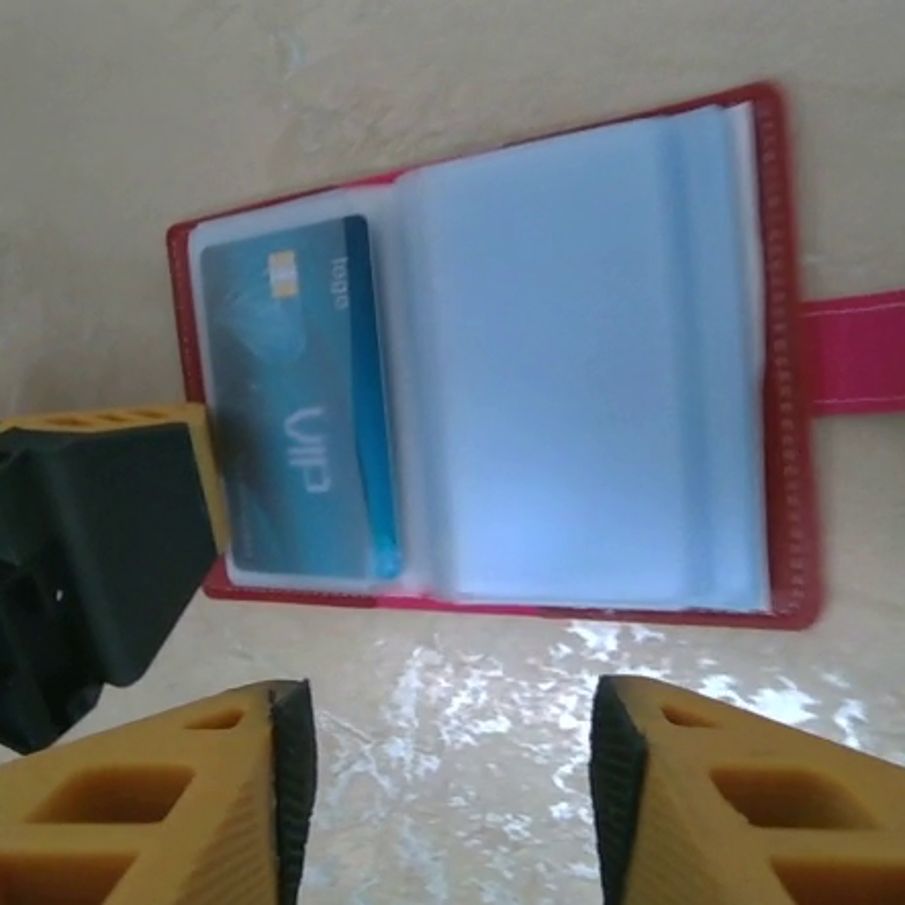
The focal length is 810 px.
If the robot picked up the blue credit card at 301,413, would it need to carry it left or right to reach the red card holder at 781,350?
Right.
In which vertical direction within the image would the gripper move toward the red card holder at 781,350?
Up.
